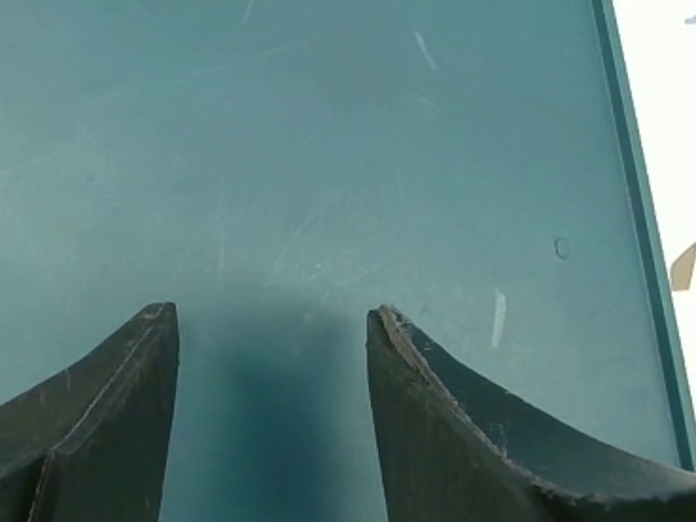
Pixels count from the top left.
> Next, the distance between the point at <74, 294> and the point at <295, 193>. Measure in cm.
5.9 cm
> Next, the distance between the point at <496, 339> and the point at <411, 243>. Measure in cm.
3.1 cm
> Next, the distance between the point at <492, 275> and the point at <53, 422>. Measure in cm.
12.6 cm
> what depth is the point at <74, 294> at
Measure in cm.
17.4 cm
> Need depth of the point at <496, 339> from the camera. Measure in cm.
18.6 cm
